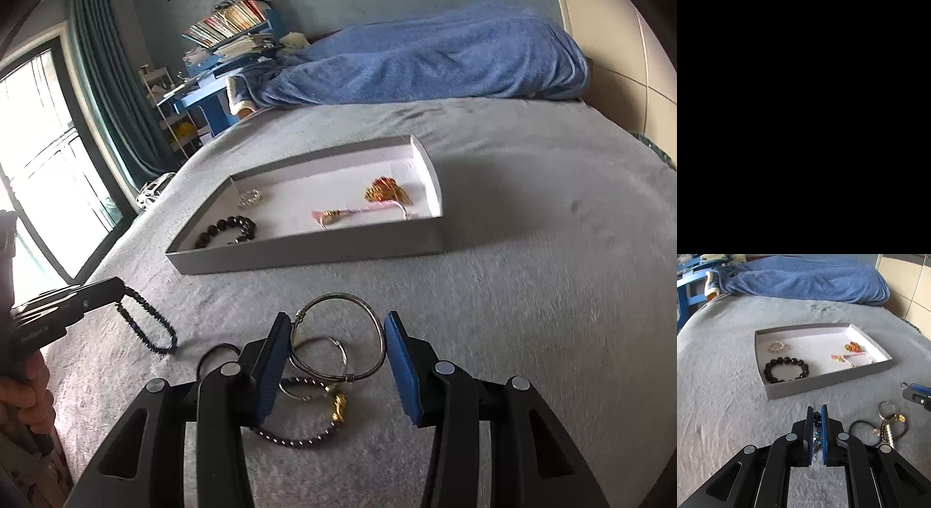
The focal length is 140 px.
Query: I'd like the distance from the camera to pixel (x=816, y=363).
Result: Close to 28.7 cm.
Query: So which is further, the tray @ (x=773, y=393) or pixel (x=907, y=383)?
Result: Probably pixel (x=907, y=383).
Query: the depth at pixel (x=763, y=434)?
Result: The depth is 17.4 cm.
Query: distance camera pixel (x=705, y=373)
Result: Roughly 23.6 cm.
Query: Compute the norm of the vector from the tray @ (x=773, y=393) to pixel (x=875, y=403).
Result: Around 17.9 cm.
